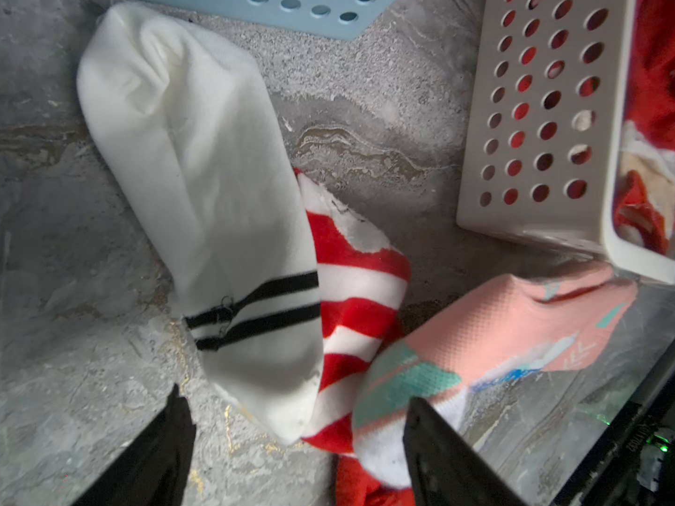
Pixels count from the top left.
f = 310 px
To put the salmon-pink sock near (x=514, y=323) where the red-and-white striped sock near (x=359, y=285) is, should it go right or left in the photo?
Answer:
left
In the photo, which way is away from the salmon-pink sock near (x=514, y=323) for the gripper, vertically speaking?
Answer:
down
